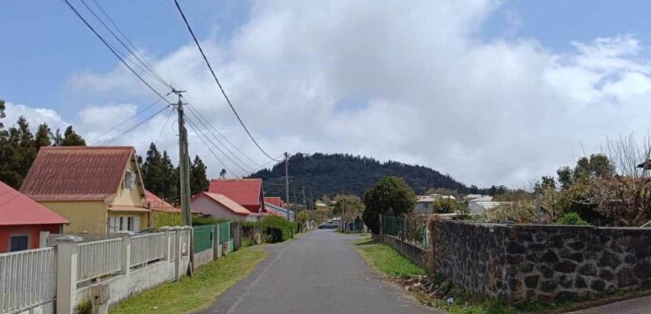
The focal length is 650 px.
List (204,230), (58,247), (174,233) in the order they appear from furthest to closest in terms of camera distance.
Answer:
1. (204,230)
2. (174,233)
3. (58,247)

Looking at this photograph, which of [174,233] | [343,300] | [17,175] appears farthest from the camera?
[17,175]

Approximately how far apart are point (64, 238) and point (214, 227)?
19.1 metres

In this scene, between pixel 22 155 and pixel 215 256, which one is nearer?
pixel 215 256

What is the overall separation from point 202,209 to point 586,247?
5517 centimetres

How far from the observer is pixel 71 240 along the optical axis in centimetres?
1131

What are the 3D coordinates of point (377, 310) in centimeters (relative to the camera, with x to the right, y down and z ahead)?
(102, 300, 1260)

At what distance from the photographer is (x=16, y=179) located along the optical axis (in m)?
38.2

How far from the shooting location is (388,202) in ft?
155

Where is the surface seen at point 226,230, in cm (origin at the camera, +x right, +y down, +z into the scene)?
(-533, 398, 3519)

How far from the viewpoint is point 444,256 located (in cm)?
1699

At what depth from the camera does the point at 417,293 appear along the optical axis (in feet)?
52.3

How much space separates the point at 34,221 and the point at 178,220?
17.5 metres

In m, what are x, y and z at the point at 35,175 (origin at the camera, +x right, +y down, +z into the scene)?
(-16.11, 1.03, 36.79)

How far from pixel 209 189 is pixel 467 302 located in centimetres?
6767

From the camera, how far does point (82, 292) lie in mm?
11630

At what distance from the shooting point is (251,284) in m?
18.6

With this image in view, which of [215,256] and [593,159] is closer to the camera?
[215,256]

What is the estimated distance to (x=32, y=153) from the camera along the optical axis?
4037 cm

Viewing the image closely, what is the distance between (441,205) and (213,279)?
3399 cm

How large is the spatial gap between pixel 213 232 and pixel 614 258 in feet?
69.7

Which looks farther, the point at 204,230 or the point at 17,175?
the point at 17,175

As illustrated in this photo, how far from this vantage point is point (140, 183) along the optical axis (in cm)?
4034
